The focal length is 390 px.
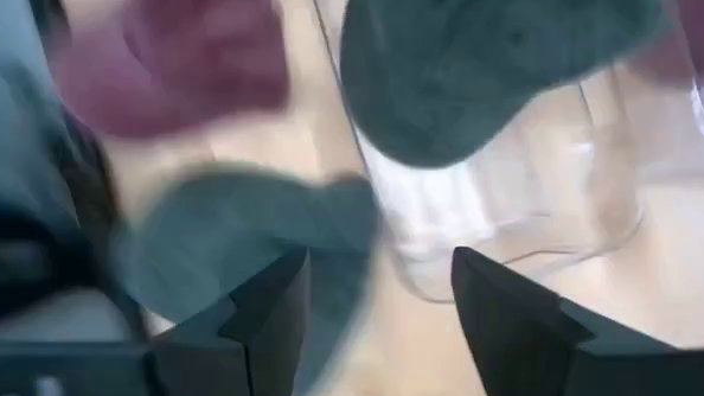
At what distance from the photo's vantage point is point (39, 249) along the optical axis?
347 millimetres

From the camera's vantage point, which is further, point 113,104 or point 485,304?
point 113,104

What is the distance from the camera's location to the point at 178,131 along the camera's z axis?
0.341m

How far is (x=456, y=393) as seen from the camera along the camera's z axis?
13.92 inches

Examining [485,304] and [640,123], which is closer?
[485,304]

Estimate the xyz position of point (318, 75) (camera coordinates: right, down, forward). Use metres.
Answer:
(-0.031, -0.114, 0.360)

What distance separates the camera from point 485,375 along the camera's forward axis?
86mm

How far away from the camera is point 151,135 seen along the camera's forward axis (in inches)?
13.36

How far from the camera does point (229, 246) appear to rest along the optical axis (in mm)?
342

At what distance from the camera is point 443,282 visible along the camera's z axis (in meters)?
0.356

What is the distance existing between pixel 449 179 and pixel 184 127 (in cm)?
24.3

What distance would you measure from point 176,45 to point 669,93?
0.445m

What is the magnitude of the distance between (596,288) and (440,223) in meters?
0.160

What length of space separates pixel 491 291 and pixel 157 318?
355mm

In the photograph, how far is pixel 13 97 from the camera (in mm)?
352

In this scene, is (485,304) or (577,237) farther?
(577,237)

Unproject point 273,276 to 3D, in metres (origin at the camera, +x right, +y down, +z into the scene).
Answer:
(-0.017, 0.017, 0.085)

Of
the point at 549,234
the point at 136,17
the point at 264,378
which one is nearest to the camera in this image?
the point at 264,378

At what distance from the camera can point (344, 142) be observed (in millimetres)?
359

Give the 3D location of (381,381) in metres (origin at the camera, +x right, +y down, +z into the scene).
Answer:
(0.027, 0.170, 0.354)

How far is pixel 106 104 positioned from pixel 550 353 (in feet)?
1.208

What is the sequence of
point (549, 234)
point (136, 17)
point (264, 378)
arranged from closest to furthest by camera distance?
1. point (264, 378)
2. point (136, 17)
3. point (549, 234)

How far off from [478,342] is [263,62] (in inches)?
11.69
